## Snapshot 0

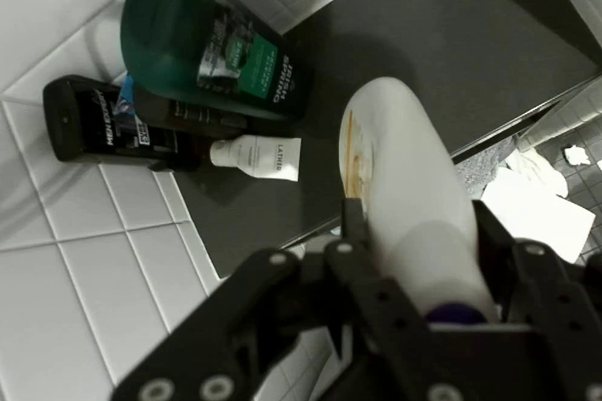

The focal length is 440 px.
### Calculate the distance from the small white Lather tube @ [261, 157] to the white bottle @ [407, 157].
roughly 353 millimeters

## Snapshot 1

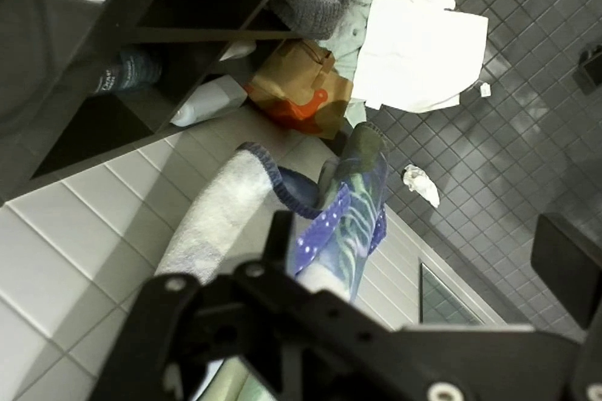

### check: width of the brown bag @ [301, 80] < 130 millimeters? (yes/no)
no

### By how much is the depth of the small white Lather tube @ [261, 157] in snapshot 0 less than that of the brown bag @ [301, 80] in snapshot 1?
509 millimeters

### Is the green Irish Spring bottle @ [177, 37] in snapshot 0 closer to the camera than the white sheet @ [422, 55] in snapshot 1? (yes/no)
yes

